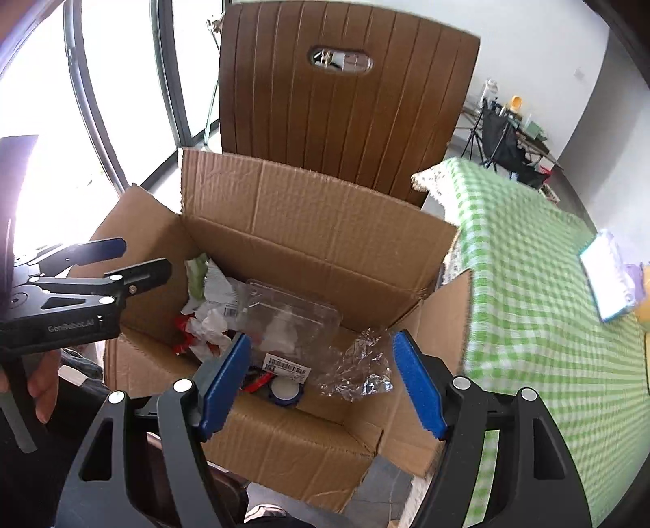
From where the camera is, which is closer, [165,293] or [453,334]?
[453,334]

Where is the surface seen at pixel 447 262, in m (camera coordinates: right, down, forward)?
(0.113, -0.006, 0.208)

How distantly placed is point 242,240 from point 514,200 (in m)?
0.31

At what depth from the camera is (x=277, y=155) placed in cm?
39.5

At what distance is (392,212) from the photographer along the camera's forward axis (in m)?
0.20

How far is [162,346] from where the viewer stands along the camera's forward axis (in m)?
0.28

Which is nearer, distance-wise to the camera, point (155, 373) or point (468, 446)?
point (468, 446)

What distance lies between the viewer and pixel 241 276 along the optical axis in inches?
13.91

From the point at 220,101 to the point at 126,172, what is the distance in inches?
51.15

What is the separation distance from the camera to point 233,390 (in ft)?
0.27

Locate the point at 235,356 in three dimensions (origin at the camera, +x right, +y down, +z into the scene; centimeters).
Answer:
(-3.4, 3.5, 9.0)

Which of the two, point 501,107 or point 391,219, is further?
point 501,107

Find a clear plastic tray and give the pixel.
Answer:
(293,312)

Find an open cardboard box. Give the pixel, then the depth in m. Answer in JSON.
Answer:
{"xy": [308, 227], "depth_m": 0.234}

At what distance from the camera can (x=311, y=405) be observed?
331 millimetres

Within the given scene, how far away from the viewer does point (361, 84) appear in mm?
289

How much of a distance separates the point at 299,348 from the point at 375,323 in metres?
0.12

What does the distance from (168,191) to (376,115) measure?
1406 millimetres

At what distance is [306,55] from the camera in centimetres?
27.1
